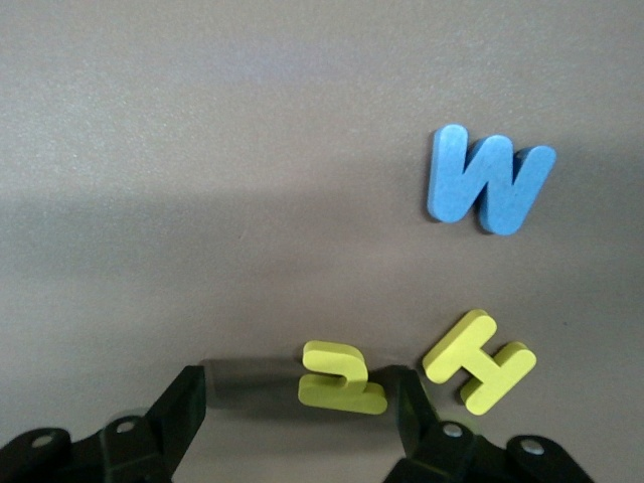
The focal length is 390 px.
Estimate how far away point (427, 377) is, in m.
0.151
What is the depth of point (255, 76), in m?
0.128
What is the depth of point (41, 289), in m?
0.146
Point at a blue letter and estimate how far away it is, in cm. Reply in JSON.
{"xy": [510, 180], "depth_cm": 12.7}
